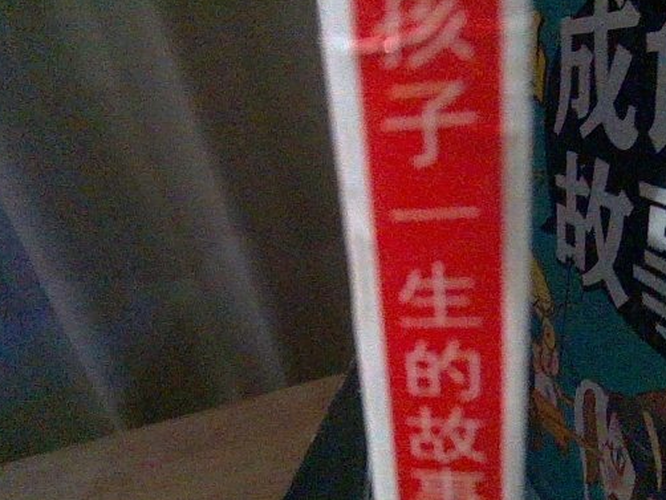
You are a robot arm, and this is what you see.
Q: Tell me the distance from the viewpoint to the surface at <51, 125>. I need it in inches.
A: 15.5
Q: In the actual world, the surface at <587, 462> is how far from the surface at <216, 439>? I need it in inches.
A: 9.4
Q: Check if the surface at <89, 285> is closer to camera than the surface at <600, 117>. Write 1 for yes and 0 for no.
A: 0
Q: dist the surface at <89, 285> to the surface at <640, 295>? I need it in inches.
A: 16.2
